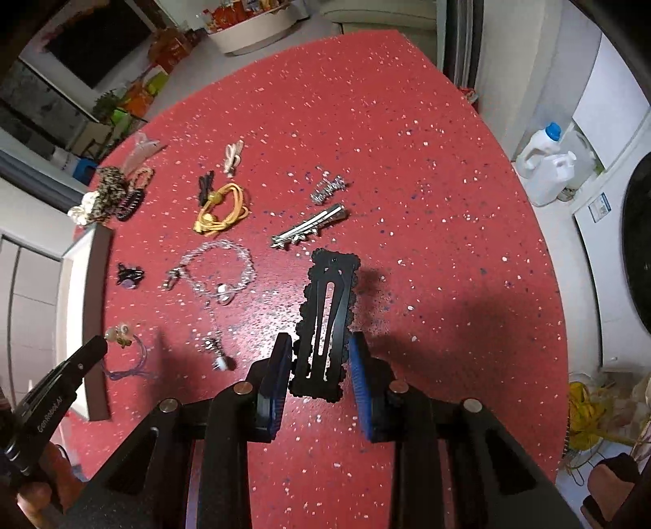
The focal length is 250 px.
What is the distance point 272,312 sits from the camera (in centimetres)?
18.8

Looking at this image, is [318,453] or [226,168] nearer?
[318,453]

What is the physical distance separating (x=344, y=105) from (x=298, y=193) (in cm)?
12.5

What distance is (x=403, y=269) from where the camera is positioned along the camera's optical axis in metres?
0.171

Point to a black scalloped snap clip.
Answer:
[330,293]

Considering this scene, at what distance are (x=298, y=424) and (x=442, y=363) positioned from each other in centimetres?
11.2

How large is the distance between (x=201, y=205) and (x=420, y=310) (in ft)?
0.758

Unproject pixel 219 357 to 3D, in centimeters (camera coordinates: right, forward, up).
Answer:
(-7.8, 17.8, -6.3)

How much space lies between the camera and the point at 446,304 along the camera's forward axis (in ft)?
0.513

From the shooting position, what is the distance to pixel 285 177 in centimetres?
21.8

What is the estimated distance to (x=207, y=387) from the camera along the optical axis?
187 millimetres

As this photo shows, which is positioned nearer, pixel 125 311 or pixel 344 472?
pixel 344 472

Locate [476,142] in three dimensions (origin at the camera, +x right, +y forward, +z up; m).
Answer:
(0.149, 0.177, 0.128)

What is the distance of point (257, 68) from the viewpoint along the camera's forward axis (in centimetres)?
30.6

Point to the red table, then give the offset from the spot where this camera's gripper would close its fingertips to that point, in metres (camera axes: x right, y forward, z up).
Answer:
(427, 204), offset (0.084, 0.048, 0.094)

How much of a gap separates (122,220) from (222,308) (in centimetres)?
25.4

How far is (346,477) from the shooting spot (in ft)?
0.463

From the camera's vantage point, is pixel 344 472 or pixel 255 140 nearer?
pixel 344 472

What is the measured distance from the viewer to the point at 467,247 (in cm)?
16.1
